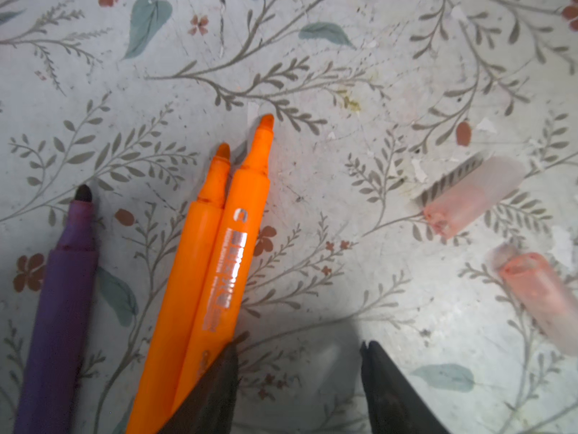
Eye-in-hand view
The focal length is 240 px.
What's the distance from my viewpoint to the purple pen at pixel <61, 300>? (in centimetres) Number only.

10.1

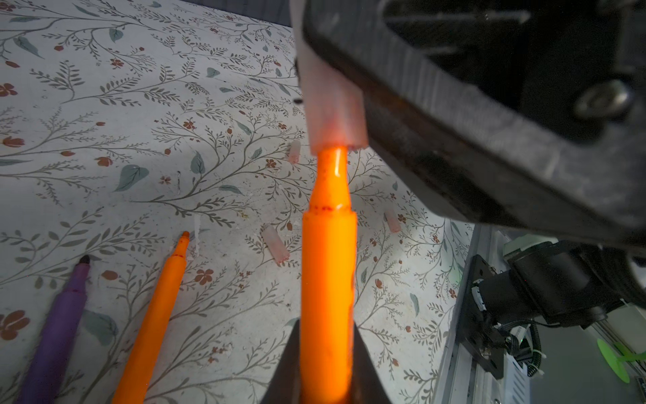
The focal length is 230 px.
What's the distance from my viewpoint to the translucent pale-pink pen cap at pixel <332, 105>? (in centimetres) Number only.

5.4

